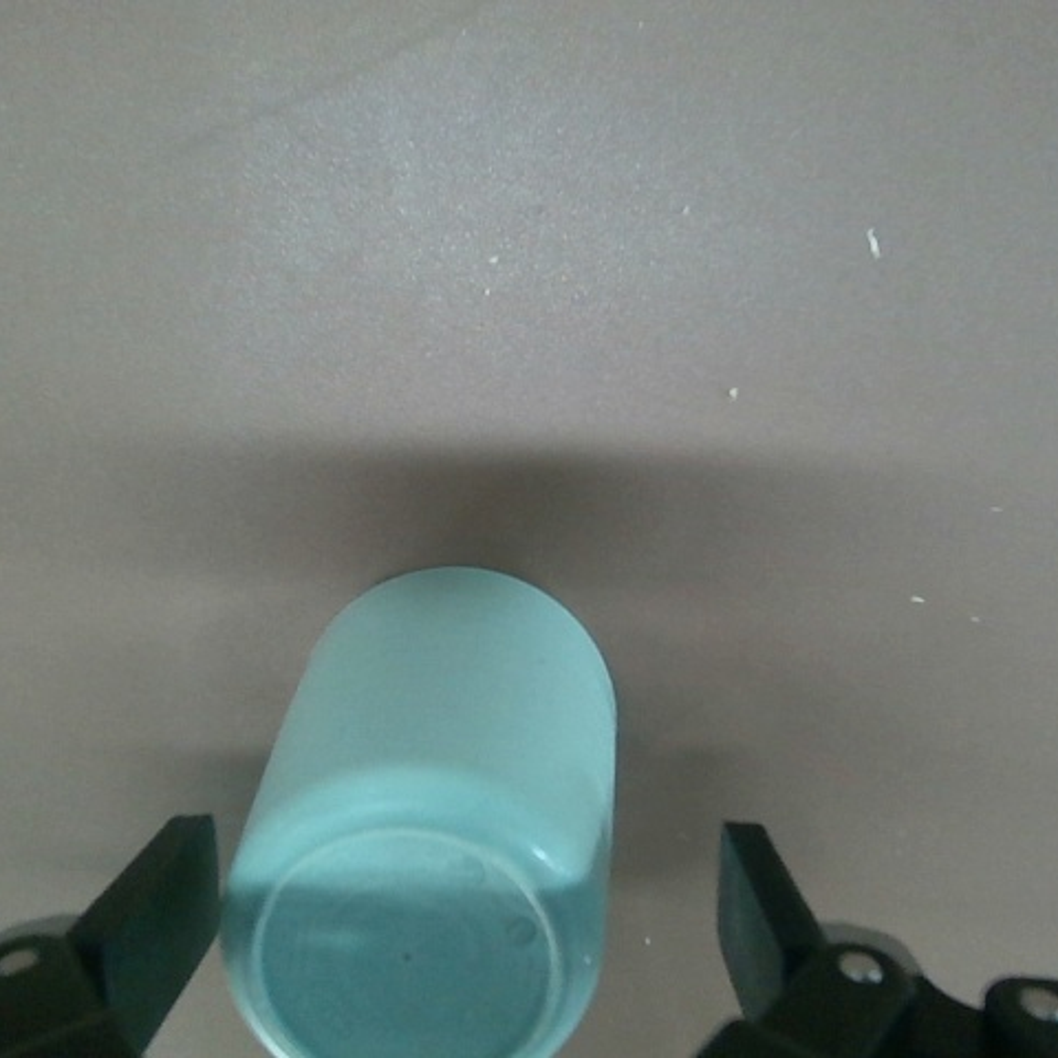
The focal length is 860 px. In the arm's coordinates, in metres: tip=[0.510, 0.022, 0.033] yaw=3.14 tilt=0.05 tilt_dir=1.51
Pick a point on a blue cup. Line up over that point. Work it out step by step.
Blue cup: pixel (417, 902)
Spot straight below the gripper: (476, 842)
Error right in the picture ≈ -0.005 m
Error up in the picture ≈ 0.016 m, ignoring height (the point only appears below the landing spot because of the viewpoint)
Picture right, in the arm's axes = (cos(yaw), sin(yaw)) = (cos(3.14), sin(3.14)) = (-1.000, 0.002)
Picture up, in the arm's axes = (-sin(yaw), cos(yaw)) = (-0.002, -1.000)
Move = error right * picture right + error up * picture up = -0.005 * (-1.000, 0.002) + 0.016 * (-0.002, -1.000) = (0.005, -0.016) m
Target = tip + move = (0.510, 0.022) + (0.005, -0.016) = (0.515, 0.006) m
Length of the move = sqrt(0.005^2 + (-0.016)^2) = 0.017 m
Lined up already (within 0.02 m)? 0.017 < 0.02, so yes
